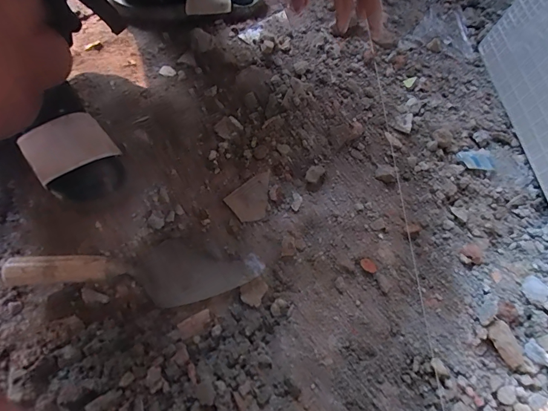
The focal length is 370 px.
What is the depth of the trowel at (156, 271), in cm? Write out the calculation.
Opposite edges: (6, 285), (258, 258)
Real span ≈ 33.2 cm
Apparent span = sqrt((258 - 6)^2 + (285 - 258)^2) = 253 px
Depth = focal length * real span / apparent span = 370 * 33.2 / 253 = 48.6 cm
